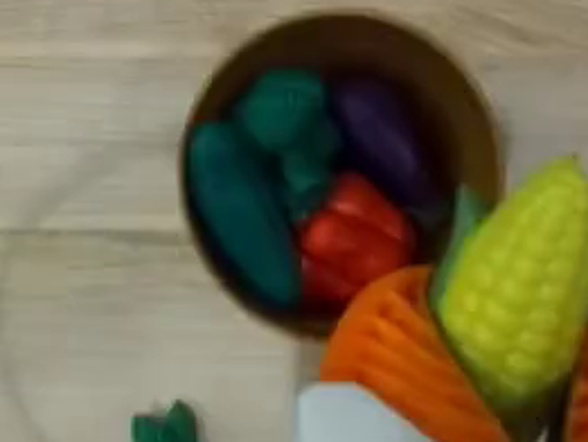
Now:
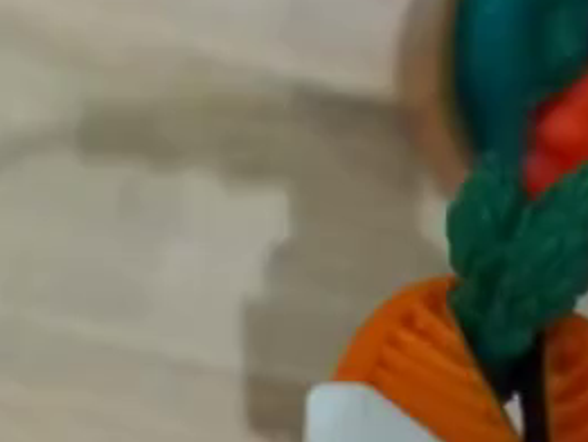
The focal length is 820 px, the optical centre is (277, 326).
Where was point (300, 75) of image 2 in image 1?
[123, 220]
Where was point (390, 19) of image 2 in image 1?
hidden
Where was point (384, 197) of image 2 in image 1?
[217, 311]
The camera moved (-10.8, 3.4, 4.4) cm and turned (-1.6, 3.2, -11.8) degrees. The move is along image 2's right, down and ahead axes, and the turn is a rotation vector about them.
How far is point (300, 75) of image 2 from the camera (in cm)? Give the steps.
Match in image 1: (123, 220)
Lens distortion: small
Corrected for the turn = (123, 220) rotated by (1.6, -3.2, 11.8) degrees = (102, 161)
Disparity in x = 102 - 300 = -198 px
Pixels from centre = 102 - 277 = -175 px
Depth = (focal length · move right - pixels from centre · move ahead) / disparity = (820 · (-10.8) - (-175) · 4.4) / (-198) = (-8856 - (-770)) / (-198) = -8086 / (-198) = 40.8 cm
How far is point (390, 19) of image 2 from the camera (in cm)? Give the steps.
Match in image 1: hidden, so can't triangulate
Depth ≈ 41.5 cm
